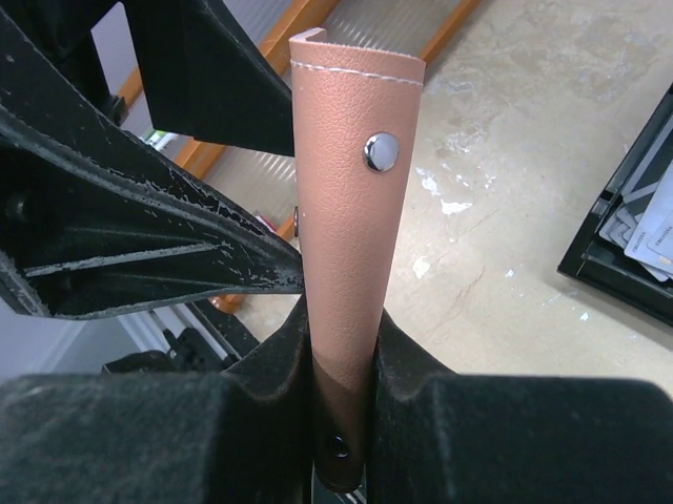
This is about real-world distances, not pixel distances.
[request] Kindly provide the distance between pixel (236,63) and pixel (608,202).
[reply] Best guess: 0.275m.
[request] Kindly provide the distance between pixel (104,143) and pixel (550,211).
[reply] Best guess: 0.385m.
[request] Kindly provide the distance between pixel (443,248) and pixel (244,18).
[reply] Best guess: 0.323m.
